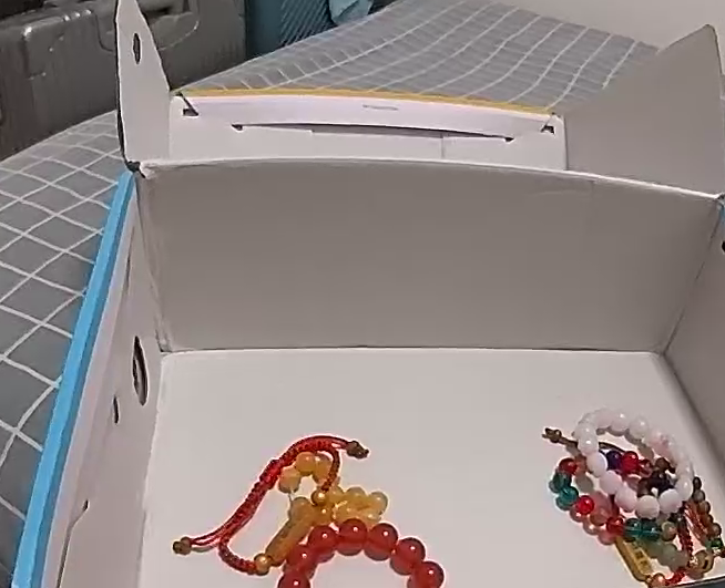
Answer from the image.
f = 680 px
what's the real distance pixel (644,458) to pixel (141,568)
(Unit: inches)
Looks like 10.1 in.
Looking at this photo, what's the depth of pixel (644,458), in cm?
Its depth is about 32.9 cm.
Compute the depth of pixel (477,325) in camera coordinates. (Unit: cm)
I'd say 39.8 cm.
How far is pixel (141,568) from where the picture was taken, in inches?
The camera is 10.5 in from pixel (141,568).
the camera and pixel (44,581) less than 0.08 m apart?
No.
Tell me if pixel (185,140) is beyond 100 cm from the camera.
No.
